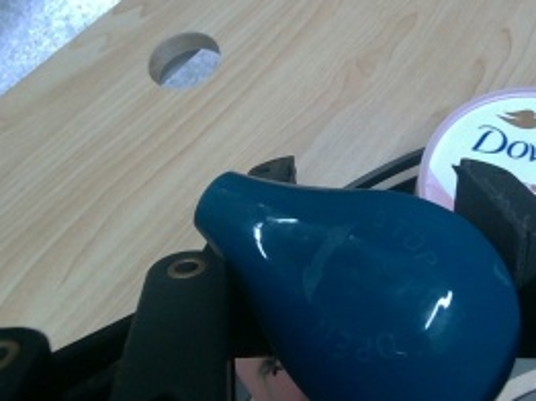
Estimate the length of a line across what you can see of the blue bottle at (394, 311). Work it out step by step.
Actual size ≈ 4.8 cm
Endpoints: (243, 293), (521, 327)
Size in the image = √((521 − 243)² + (327 − 293)²) = 280 px
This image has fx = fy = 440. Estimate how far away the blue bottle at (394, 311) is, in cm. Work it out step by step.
Distance from the camera = focal length × actual size / size in the image = 440 × 4.8 / 280 = 7.5 cm
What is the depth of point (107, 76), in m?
0.302
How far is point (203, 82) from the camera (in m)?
0.293
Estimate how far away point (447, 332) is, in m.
0.068
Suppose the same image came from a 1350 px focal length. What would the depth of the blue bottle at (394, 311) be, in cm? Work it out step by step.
Distance from the camera = focal length × actual size / size in the image = 1350 × 4.8 / 280 = 23.1 cm
